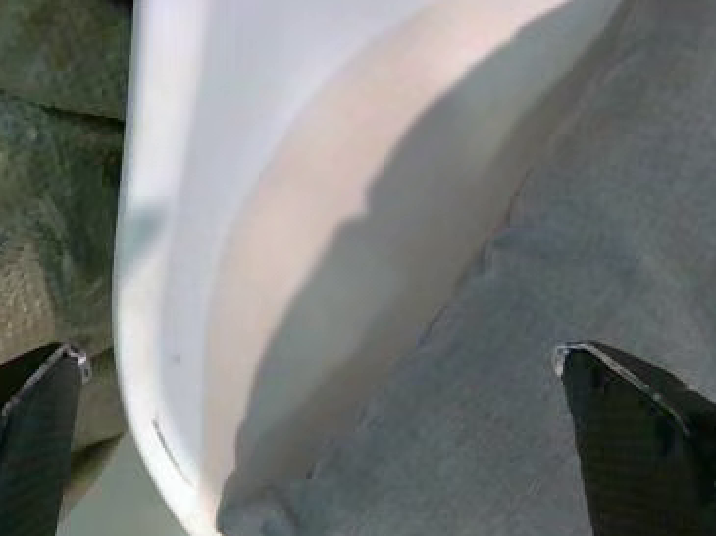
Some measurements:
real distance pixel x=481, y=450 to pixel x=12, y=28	22.8 cm
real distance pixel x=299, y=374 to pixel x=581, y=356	26.4 cm
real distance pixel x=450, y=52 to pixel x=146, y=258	26.2 cm
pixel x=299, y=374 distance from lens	36.9 cm
